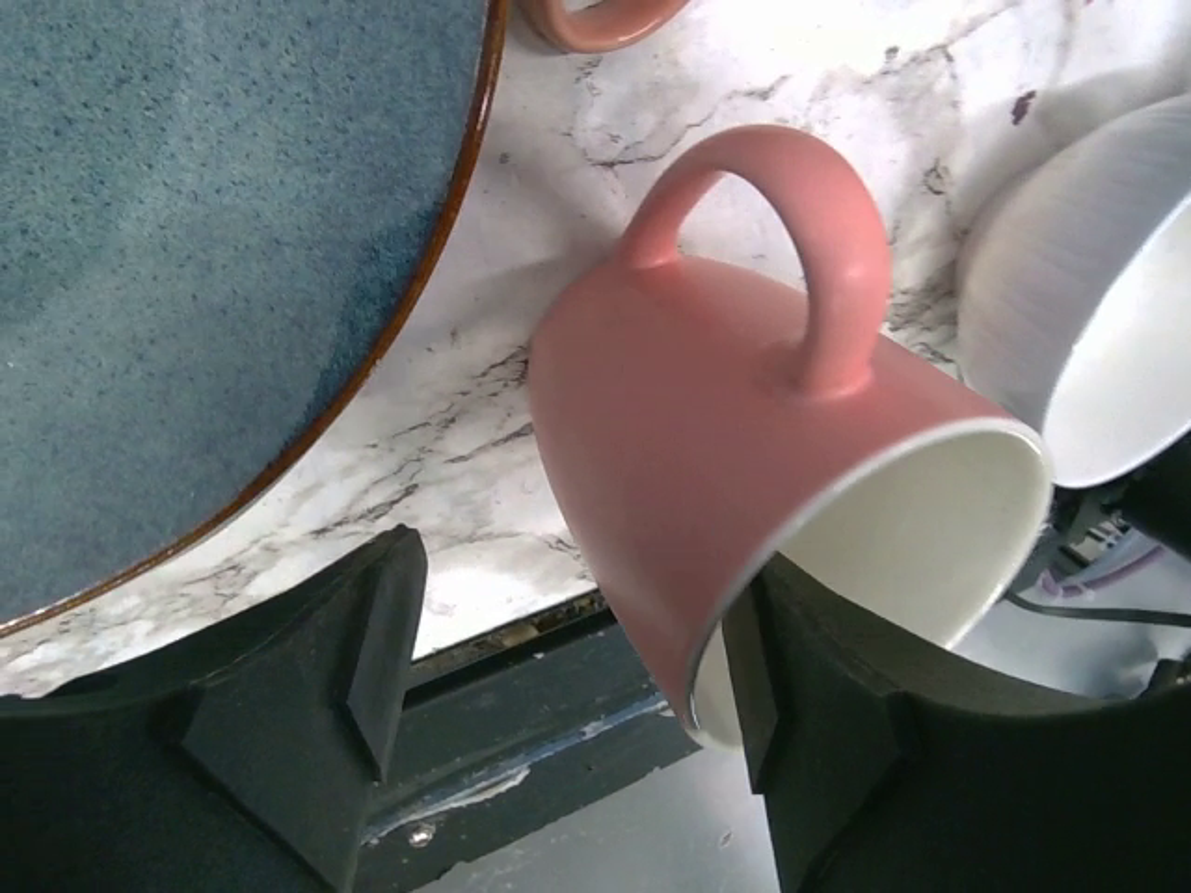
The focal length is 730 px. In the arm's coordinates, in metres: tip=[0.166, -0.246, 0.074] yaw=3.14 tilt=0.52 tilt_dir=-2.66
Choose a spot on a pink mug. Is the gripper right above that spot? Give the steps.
Pink mug: at (605, 26)
Spot straight below the gripper: (568, 547)
Offset right in the image ≈ 0.034 m
Offset up in the image ≈ 0.087 m
Image right, in the arm's axes = (cos(yaw), sin(yaw)) = (cos(3.14), sin(3.14)) = (-1.000, 0.002)
Image up, in the arm's axes = (-sin(yaw), cos(yaw)) = (-0.002, -1.000)
Move = offset right * image right + offset up * image up = 0.034 * (-1.000, 0.002) + 0.087 * (-0.002, -1.000) = (-0.034, -0.087) m
Target = tip + move = (0.166, -0.246) + (-0.034, -0.087) = (0.132, -0.333) m
Distance to move = sqrt((-0.034)^2 + (-0.087)^2) = 0.093 m
Lined up (within 0.02 m)? 0.093 >= 0.02, so no
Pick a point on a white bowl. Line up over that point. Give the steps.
White bowl: at (1076, 255)
Spot straight below the gripper: (568, 547)
Offset right in the image ≈ 0.146 m
Offset up in the image ≈ 0.034 m
Image right, in the arm's axes = (cos(yaw), sin(yaw)) = (cos(3.14), sin(3.14)) = (-1.000, 0.002)
Image up, in the arm's axes = (-sin(yaw), cos(yaw)) = (-0.002, -1.000)
Move = offset right * image right + offset up * image up = 0.146 * (-1.000, 0.002) + 0.034 * (-0.002, -1.000) = (-0.146, -0.034) m
Target = tip + move = (0.166, -0.246) + (-0.146, -0.034) = (0.020, -0.280) m
Distance to move = sqrt((-0.146)^2 + (-0.034)^2) = 0.150 m
Lined up before the move (within 0.02 m)? 0.150 >= 0.02, so no
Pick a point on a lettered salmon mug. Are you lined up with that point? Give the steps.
Lettered salmon mug: at (730, 417)
Spot straight below the gripper: (568, 547)
Offset right in the image ≈ 0.021 m
Offset up in the image ≈ 0.038 m
Image right, in the arm's axes = (cos(yaw), sin(yaw)) = (cos(3.14), sin(3.14)) = (-1.000, 0.002)
Image up, in the arm's axes = (-sin(yaw), cos(yaw)) = (-0.002, -1.000)
Move = offset right * image right + offset up * image up = 0.021 * (-1.000, 0.002) + 0.038 * (-0.002, -1.000) = (-0.021, -0.038) m
Target = tip + move = (0.166, -0.246) + (-0.021, -0.038) = (0.145, -0.284) m
Distance to move = sqrt((-0.021)^2 + (-0.038)^2) = 0.043 m
Lined up (within 0.02 m)? 0.043 >= 0.02, so no
